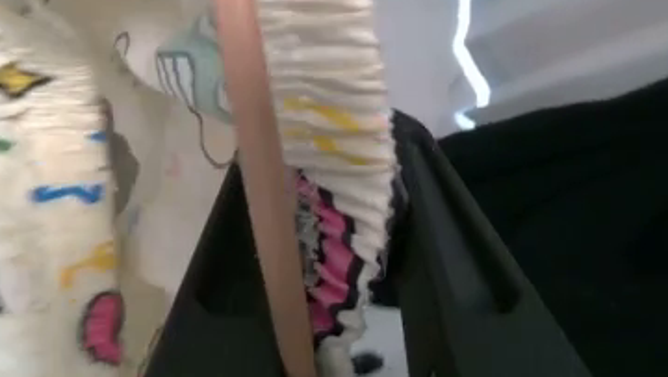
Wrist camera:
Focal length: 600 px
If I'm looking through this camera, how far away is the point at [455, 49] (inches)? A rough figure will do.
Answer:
About 60 in from the camera.
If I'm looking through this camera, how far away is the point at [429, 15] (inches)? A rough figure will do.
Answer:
About 58 in from the camera.
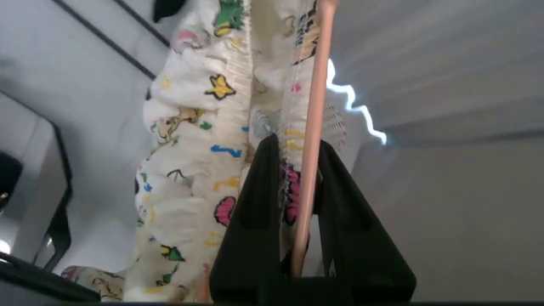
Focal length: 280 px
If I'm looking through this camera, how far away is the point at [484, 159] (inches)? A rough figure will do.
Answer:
About 45 in from the camera.
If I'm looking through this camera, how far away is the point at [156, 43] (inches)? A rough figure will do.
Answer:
About 40 in from the camera.
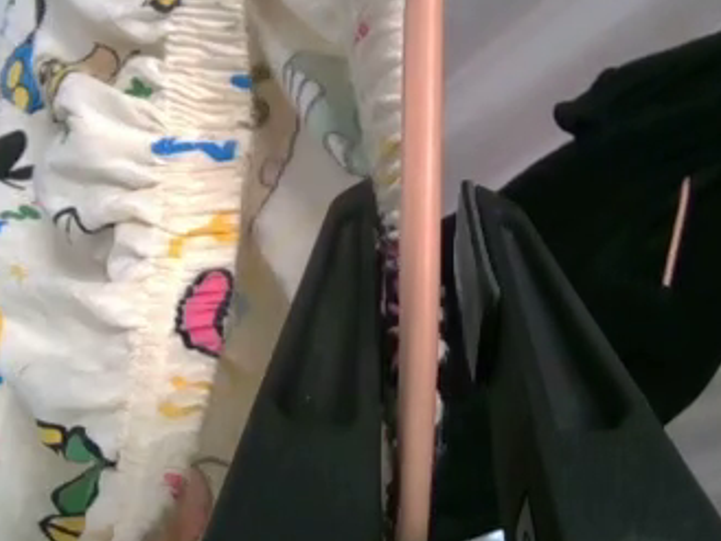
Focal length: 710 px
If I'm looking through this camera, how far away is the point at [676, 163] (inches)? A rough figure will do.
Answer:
About 22 in from the camera.
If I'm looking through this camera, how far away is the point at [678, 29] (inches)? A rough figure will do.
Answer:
About 43 in from the camera.
